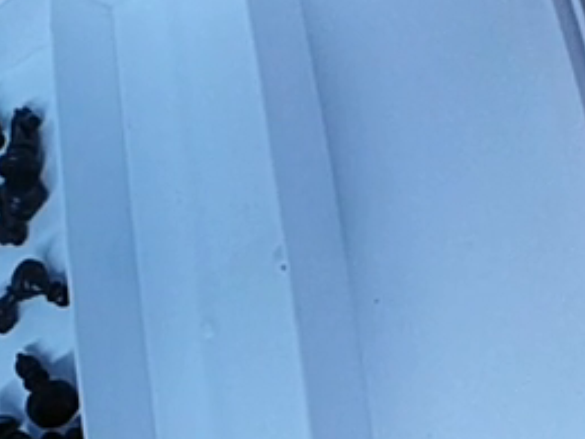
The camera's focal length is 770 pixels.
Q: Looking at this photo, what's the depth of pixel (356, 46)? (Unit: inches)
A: around 8.7 in
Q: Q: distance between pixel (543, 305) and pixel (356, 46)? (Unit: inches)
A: around 3.6 in
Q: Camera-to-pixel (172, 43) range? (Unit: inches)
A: around 10.3 in
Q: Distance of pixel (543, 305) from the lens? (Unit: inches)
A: around 7.3 in
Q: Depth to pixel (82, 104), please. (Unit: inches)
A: around 10.0 in
